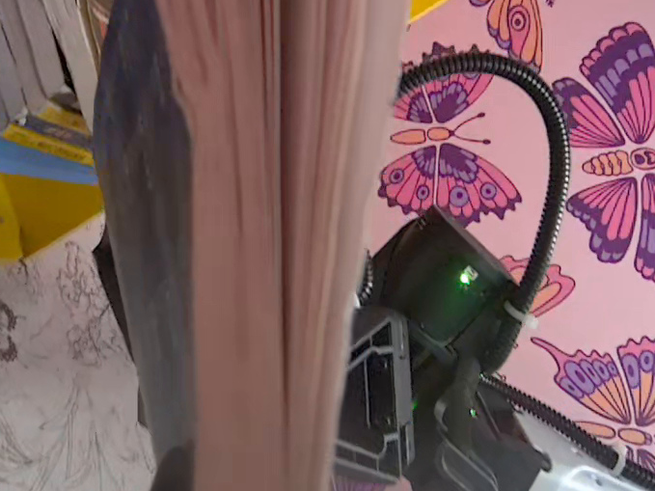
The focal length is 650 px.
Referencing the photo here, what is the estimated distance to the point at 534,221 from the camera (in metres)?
0.87

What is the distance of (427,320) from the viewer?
1.269 ft

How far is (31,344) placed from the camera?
55.9 cm

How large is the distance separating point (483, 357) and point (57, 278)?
43.3cm

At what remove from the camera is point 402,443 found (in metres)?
0.31

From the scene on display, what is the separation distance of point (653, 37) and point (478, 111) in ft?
0.74

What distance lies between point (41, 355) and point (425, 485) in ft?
1.15

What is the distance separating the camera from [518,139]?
2.868 feet

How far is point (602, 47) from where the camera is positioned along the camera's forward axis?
868mm

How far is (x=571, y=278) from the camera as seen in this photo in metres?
0.86

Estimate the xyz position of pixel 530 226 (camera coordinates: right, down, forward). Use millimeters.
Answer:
(244, -30, 870)

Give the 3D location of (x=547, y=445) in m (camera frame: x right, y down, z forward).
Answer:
(0.122, 0.103, 0.428)

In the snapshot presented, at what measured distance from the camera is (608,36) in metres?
0.87

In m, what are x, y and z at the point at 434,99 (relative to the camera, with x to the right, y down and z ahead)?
(0.137, -0.188, 0.890)

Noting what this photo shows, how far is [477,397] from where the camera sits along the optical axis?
1.344 ft
